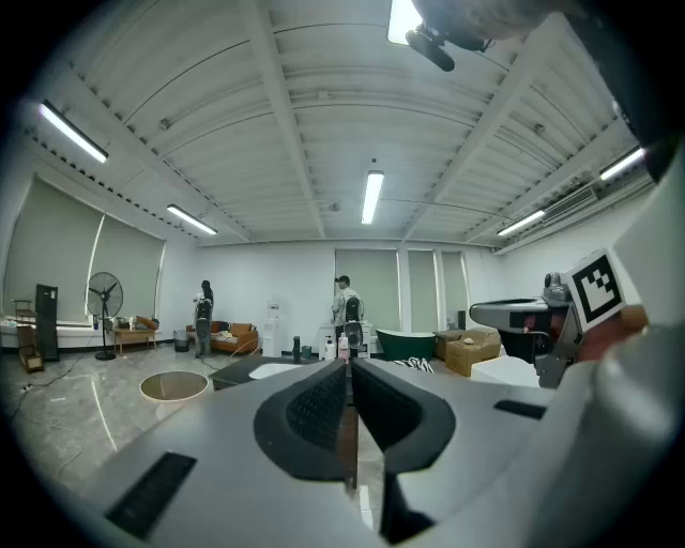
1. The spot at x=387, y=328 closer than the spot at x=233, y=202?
No
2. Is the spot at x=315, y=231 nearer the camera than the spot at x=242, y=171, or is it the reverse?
The spot at x=242, y=171
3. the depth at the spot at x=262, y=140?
About 1.34 m
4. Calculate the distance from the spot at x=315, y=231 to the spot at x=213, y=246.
About 3.04 m
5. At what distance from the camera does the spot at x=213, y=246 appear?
About 3.81 m
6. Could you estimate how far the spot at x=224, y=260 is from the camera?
About 3.73 m
